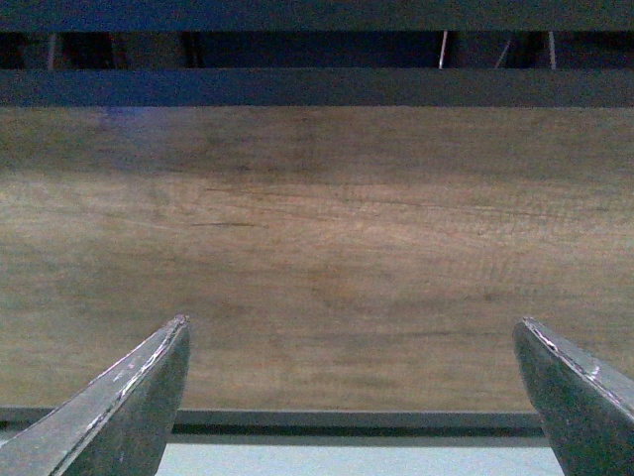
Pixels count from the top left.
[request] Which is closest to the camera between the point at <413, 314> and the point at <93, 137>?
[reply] the point at <93, 137>
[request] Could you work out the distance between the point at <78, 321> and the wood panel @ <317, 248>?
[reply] 28.0 cm
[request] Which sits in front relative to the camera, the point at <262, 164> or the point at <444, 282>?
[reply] the point at <262, 164>
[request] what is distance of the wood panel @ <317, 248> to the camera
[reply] 38.5 cm
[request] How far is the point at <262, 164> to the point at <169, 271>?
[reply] 15.1 cm
